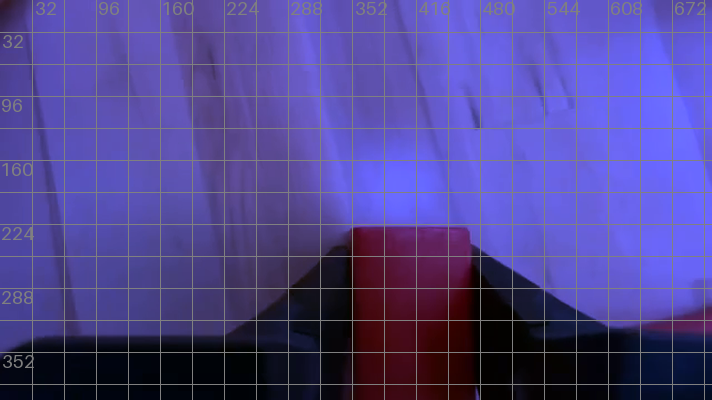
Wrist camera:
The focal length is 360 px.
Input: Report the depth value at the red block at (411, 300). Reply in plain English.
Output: The picture puts the red block at (411, 300) at a depth of 0.087 m.
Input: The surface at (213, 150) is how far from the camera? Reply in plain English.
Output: From the lens, the surface at (213, 150) is about 0.117 m away.
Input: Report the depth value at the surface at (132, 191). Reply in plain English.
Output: From where the picture was taken, the surface at (132, 191) is about 0.113 m away.
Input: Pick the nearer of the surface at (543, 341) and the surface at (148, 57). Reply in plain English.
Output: Of the surface at (543, 341) and the surface at (148, 57), the lower depth value goes to the surface at (543, 341).
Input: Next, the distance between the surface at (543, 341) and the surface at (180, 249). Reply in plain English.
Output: The actual distance between the surface at (543, 341) and the surface at (180, 249) is close to 0.102 m.
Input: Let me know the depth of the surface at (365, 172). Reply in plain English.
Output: Along the camera's viewing axis, the surface at (365, 172) is 0.121 m out.
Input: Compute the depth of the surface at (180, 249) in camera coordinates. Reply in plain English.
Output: Along the camera's viewing axis, the surface at (180, 249) is 0.112 m out.
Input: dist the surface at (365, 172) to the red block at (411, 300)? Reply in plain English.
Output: The estimated distance from the red block at (411, 300) to the surface at (365, 172) is 0.049 m.
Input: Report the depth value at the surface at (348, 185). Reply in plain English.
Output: Looking through the camera, the surface at (348, 185) is about 0.120 m away.
